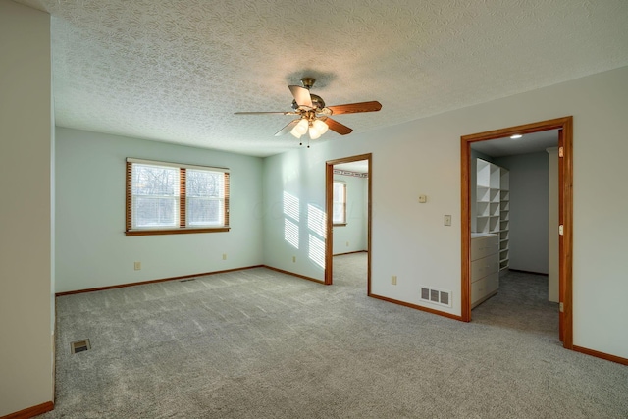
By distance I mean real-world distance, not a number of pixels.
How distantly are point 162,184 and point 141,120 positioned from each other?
1517mm

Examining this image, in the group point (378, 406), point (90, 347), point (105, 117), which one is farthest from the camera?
point (105, 117)

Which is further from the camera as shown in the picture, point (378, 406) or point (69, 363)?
point (69, 363)

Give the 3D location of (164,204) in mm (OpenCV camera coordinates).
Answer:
(-2691, -88, 5035)

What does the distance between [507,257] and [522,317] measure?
10.8 feet

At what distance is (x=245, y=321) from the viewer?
10.6 feet

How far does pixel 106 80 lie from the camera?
8.57 ft

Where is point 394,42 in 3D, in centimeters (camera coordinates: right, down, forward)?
(57, -117, 196)

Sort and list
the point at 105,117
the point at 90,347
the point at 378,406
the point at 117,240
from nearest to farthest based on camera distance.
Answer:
the point at 378,406, the point at 90,347, the point at 105,117, the point at 117,240

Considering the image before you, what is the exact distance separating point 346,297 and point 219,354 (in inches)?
83.3

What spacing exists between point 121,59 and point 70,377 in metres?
2.49

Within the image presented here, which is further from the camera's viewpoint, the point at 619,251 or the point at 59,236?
the point at 59,236

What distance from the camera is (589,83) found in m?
2.48

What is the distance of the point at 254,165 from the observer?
624 cm

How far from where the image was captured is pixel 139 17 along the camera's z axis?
5.67ft

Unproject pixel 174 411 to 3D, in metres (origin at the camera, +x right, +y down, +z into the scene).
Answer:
(-0.88, 1.28, 1.77)

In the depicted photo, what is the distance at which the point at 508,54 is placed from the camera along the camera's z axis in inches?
83.4

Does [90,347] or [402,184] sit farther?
[402,184]

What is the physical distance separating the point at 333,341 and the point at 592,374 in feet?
6.72

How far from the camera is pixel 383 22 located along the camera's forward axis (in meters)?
1.75

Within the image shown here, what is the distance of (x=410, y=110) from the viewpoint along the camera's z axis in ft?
10.9

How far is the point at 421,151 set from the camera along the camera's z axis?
362cm

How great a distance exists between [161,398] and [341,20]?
274 cm
